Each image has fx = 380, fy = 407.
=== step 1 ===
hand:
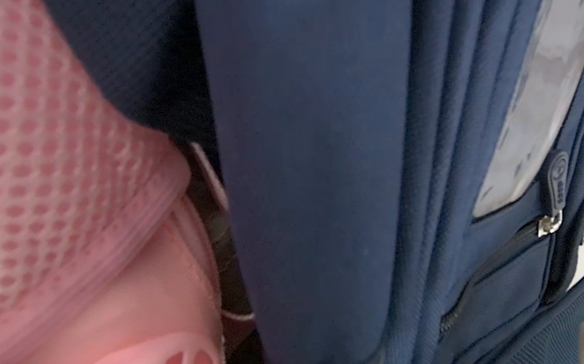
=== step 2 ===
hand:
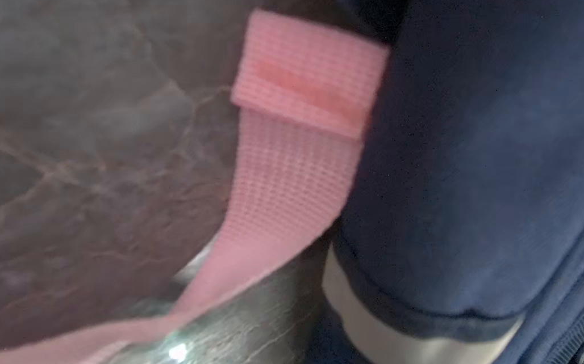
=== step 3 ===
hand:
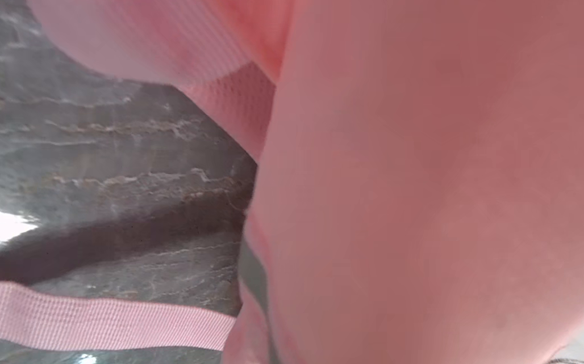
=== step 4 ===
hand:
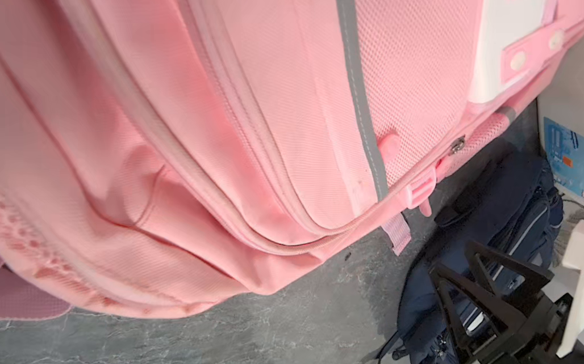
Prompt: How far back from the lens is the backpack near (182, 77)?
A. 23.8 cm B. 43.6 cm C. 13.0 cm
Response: C

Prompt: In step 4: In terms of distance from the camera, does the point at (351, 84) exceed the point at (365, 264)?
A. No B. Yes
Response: A

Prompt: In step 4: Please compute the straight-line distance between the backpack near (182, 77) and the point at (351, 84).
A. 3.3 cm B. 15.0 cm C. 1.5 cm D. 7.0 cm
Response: D

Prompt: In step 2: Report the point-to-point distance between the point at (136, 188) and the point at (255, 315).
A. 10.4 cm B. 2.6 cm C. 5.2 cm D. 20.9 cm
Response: C

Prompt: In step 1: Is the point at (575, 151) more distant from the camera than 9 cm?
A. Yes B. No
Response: A

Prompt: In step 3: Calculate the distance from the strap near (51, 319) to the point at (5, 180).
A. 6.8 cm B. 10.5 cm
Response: A

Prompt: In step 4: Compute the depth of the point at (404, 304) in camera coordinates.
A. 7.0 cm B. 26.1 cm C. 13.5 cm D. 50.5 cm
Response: D

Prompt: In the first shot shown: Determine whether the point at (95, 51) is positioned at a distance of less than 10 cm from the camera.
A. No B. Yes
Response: B

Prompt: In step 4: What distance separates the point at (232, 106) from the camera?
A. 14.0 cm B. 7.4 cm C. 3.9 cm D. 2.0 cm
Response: A

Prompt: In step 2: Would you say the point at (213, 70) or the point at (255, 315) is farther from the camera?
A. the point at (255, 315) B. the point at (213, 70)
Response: A

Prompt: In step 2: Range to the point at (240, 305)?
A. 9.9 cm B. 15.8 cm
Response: A

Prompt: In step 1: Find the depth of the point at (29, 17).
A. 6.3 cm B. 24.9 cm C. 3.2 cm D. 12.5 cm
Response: A

